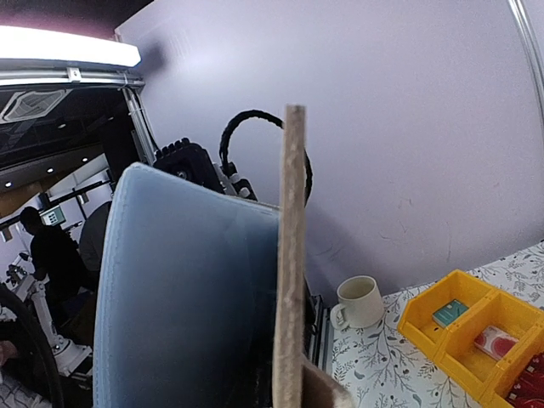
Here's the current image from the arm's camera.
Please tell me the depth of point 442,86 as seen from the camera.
551 mm.

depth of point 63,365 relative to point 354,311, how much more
Just about 94 mm.

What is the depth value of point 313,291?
Point 313,291 sits about 779 mm away.

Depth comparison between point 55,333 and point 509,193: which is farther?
It would be point 55,333.

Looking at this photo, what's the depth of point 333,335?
Maybe 604 mm.

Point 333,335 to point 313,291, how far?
About 186 mm.

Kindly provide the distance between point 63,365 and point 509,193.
My estimate is 1430 mm.

